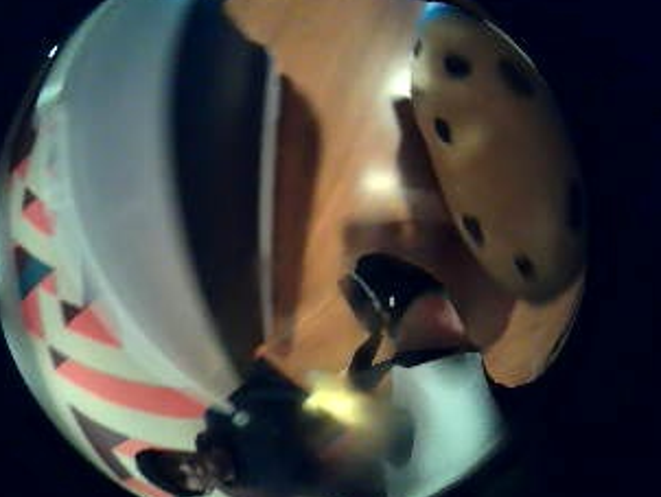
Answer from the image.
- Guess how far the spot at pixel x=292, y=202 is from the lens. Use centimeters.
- 14.7 centimeters
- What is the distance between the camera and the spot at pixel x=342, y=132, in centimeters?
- 10.8 centimeters
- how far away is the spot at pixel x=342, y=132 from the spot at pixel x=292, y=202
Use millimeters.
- 73 millimeters
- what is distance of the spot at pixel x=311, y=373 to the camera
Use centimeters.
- 24.9 centimeters
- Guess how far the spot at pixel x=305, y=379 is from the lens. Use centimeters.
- 27.5 centimeters
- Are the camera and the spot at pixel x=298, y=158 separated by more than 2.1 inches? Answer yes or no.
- yes
